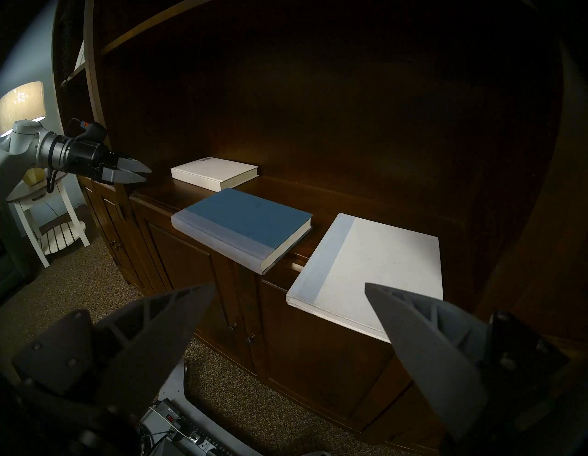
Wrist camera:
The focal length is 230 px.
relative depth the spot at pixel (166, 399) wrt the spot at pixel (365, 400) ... 9in
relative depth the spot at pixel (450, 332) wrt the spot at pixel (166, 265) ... -25in
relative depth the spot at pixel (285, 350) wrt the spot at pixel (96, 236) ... -47in
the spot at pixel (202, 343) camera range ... 40in
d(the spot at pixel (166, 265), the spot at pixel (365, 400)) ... 27in
